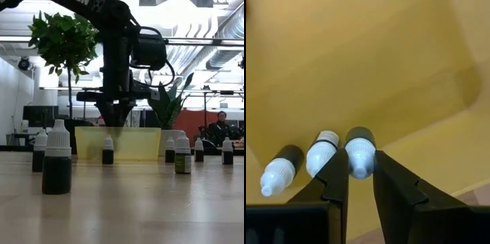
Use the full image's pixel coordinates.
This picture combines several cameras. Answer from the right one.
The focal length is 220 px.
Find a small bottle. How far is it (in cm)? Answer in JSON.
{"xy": [359, 150], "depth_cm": 10.1}
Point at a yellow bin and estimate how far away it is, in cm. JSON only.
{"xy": [350, 80], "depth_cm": 14.8}
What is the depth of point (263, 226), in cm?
3.5
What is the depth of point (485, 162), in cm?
15.6
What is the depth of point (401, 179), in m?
0.074
